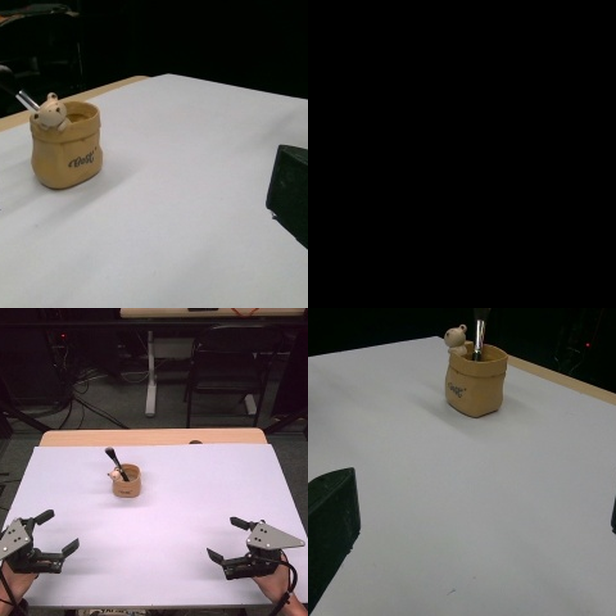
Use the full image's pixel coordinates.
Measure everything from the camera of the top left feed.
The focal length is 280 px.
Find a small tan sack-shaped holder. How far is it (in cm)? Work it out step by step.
Position in the image: (68, 154)
Endpoints: (33, 141), (100, 139)
Size in pixels = sqrt((100 - 33)^2 + (141 - 139)^2) = 67 px
True size ≈ 7.3 cm
Depth = focal length * true size / size in pixels = 280 * 7.3 / 67 = 30.5 cm
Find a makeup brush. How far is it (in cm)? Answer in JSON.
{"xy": [12, 86], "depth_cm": 28.4}
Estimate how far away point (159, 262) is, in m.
0.228
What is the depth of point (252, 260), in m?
0.228
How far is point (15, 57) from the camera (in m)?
1.162
